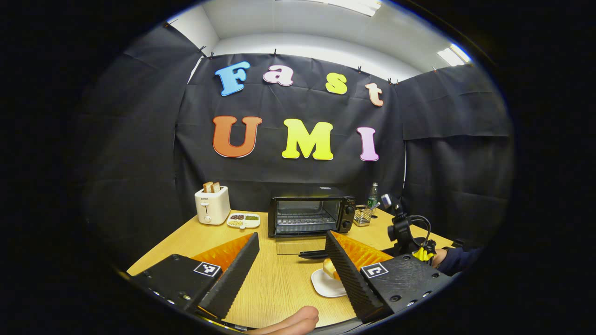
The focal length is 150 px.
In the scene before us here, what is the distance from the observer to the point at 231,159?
0.80 m

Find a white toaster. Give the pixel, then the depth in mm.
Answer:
(212, 204), 503 mm

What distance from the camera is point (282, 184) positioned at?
0.86 m

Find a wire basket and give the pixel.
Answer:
(362, 216)

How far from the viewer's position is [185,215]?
27.75 inches

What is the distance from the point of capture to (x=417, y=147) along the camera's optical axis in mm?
821

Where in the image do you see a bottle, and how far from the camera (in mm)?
(372, 195), 720 mm

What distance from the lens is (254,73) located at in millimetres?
804

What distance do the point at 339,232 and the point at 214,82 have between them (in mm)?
1206

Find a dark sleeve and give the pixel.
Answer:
(458,259)

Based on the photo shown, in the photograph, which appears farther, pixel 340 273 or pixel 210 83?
pixel 210 83

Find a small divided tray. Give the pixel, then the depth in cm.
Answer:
(243, 220), 59.2 cm

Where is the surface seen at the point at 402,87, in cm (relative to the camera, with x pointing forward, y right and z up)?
(84.5, 95.4, 84.1)

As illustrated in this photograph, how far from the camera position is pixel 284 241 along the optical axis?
47.1 centimetres

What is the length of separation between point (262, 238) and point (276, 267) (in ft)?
0.57

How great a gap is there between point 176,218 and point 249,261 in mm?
868

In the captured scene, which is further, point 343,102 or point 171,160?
point 343,102

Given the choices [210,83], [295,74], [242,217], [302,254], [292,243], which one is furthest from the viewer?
[295,74]

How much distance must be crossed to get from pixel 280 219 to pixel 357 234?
12.64 inches

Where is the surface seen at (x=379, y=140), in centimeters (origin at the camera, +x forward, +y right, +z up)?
(93.2, 60.9, 25.0)

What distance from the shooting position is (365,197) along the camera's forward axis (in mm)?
945

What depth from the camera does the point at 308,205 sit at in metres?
0.67
